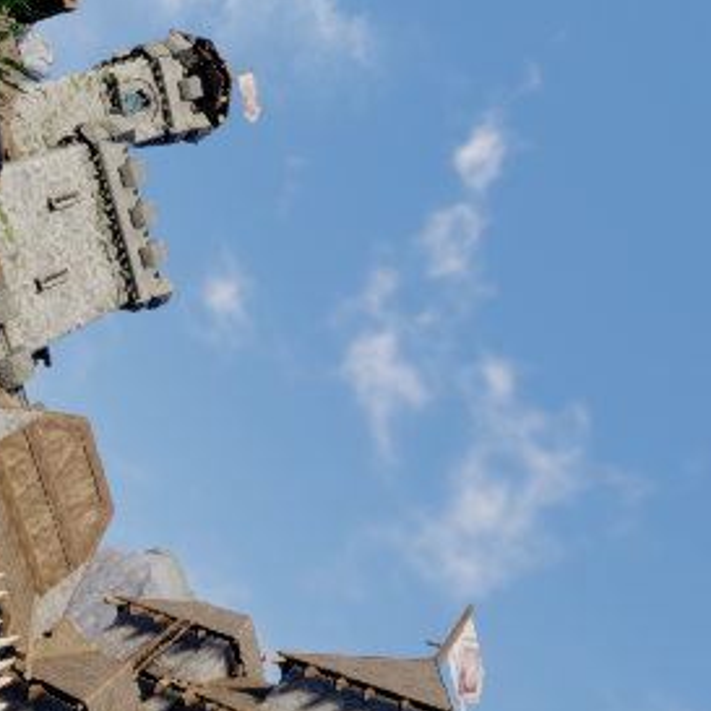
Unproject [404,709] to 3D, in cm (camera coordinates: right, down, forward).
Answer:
(144, 1185, 2864)

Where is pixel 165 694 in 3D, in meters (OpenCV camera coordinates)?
(-7.23, 12.67, 30.44)

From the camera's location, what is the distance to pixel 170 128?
5515cm

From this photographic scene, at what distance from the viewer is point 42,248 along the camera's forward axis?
144 ft

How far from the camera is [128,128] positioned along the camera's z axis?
47.6 m

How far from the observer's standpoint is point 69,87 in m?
47.9

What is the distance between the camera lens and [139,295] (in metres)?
49.8

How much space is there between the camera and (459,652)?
1457 inches

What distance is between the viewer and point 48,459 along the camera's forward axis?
20.6 m

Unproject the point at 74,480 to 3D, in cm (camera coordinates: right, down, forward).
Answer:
(-766, 338, 2158)

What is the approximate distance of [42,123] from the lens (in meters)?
46.4

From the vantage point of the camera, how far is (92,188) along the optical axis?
153 ft
